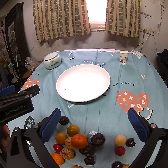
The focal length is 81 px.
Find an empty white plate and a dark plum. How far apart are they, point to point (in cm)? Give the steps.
Empty white plate: at (83, 83), depth ≈ 39.0 cm
Dark plum: at (97, 139), depth ≈ 20.2 cm
Gap in the image plane ≈ 18.5 cm
Depth gap = 39.0 - 20.2 = 18.8 cm
Straight-line distance = √(gap in the image plane² + depth gap²) = √(18.5² + 18.8²) = 26.4 cm
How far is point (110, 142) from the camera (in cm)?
20.6
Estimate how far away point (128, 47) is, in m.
1.022
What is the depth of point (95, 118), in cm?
26.7
